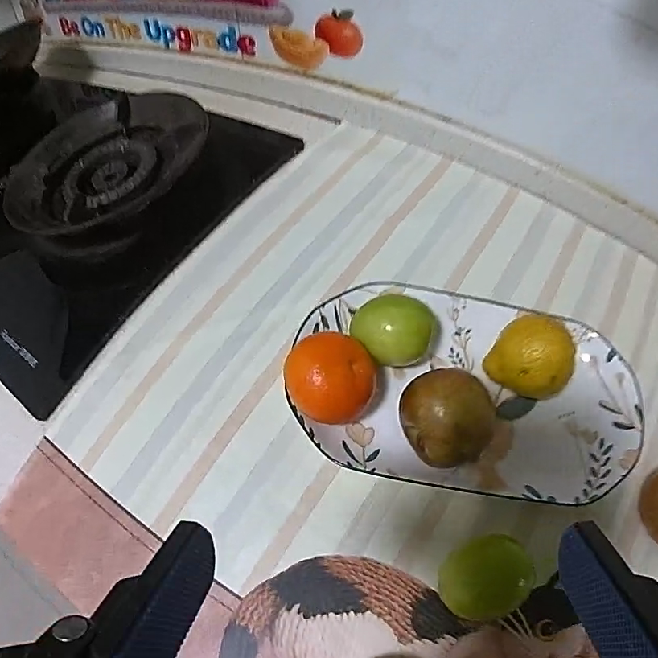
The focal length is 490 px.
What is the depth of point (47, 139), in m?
0.435
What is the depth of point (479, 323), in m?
0.391
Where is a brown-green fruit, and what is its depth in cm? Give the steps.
Location: (445, 406)
Edge pixels: (434, 370), (463, 463)
Apparent size = √((463 − 434)² + (463 − 370)²) = 97 px
True size ≈ 6.2 cm
Depth = focal length × true size / apparent size = 490 × 6.2 / 97 = 31.3 cm
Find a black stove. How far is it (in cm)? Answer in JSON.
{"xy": [43, 225], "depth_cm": 39.2}
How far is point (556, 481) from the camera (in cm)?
33.9
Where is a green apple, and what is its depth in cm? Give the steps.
Location: (396, 326)
Edge pixels: (368, 301), (425, 356)
Apparent size = √((425 − 368)² + (356 − 301)²) = 79 px
True size ≈ 5.6 cm
Depth = focal length × true size / apparent size = 490 × 5.6 / 79 = 34.7 cm
